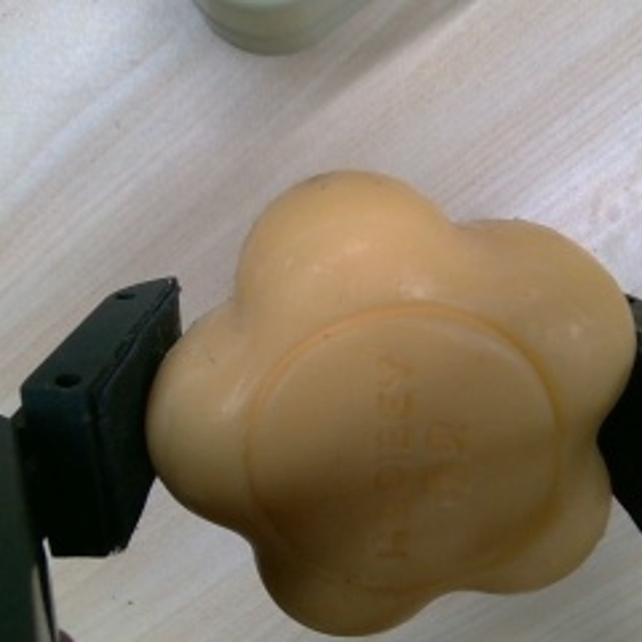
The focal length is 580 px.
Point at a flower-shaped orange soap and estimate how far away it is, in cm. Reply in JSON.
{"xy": [383, 397], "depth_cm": 7.0}
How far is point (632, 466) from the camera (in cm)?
8.5
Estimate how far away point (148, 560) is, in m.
0.173
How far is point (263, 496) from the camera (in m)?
0.073
